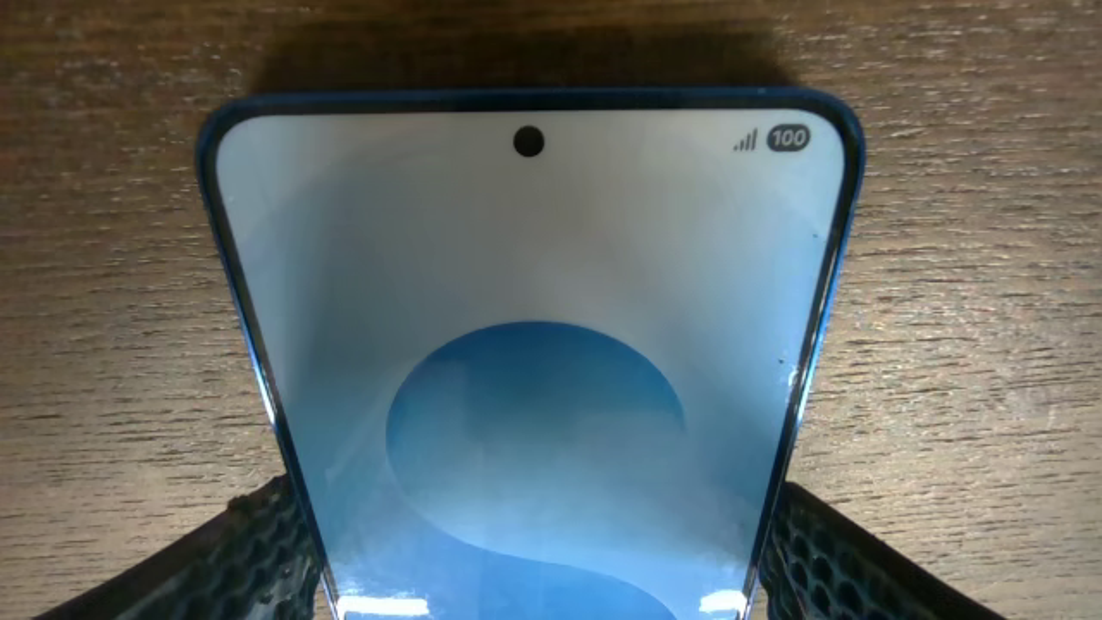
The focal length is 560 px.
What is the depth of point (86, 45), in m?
0.064
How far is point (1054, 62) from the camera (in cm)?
6.7
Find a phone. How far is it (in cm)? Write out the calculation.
Position in the image: (534, 264)
Endpoints: (253, 357), (814, 353)
Span in pixels = √((814 − 253)² + (357 − 353)²) = 561 px
Physical span ≈ 7.1 cm
Distance from the camera = focal length × physical span ÷ span in pixels = 560 × 7.1 ÷ 561 = 7.1 cm
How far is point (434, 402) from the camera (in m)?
0.074
